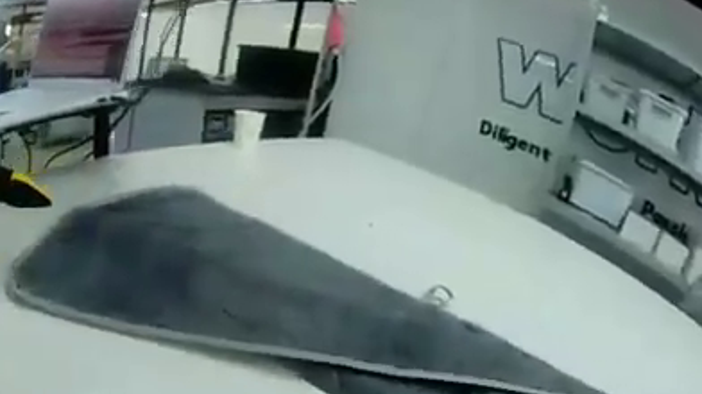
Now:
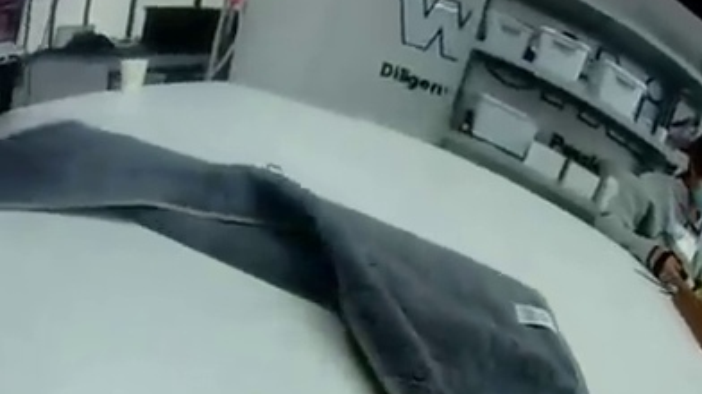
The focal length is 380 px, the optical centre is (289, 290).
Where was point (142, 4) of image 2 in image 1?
[235, 41]
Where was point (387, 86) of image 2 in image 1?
[486, 146]
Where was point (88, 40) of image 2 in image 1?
[182, 74]
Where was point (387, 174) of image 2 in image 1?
[534, 287]
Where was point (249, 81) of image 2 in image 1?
[351, 135]
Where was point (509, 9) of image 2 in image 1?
[607, 69]
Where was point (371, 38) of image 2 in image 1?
[471, 94]
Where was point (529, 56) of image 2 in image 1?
[627, 119]
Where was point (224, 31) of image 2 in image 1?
[323, 77]
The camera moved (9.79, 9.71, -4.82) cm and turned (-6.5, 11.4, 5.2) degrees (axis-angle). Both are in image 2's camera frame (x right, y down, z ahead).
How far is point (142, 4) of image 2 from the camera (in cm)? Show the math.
Match in image 1: (235, 41)
Lens distortion: too large to triangulate
Estimated depth ≈ 326.2 cm
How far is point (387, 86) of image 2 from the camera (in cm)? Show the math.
Match in image 1: (486, 146)
Lens distortion: too large to triangulate
Estimated depth ≈ 236.1 cm
